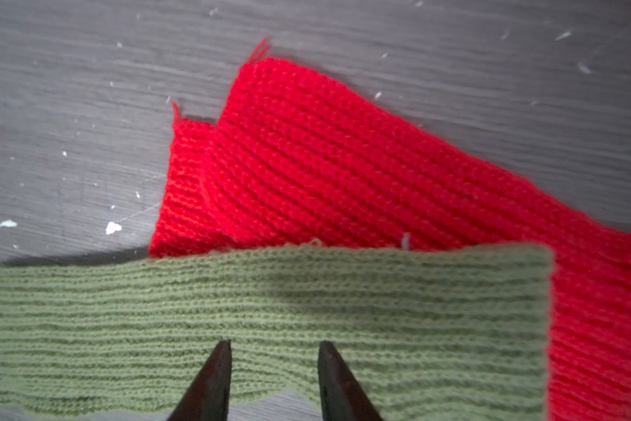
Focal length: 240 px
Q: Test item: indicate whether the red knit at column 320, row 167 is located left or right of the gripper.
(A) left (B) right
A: (B)
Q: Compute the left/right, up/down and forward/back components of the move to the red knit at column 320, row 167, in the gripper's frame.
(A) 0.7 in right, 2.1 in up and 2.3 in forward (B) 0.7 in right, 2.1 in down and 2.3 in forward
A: (A)
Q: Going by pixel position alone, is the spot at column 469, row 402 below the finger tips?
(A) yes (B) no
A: (A)
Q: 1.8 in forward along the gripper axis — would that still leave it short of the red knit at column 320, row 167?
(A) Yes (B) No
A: (A)
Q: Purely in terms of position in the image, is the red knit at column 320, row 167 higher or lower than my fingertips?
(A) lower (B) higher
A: (B)
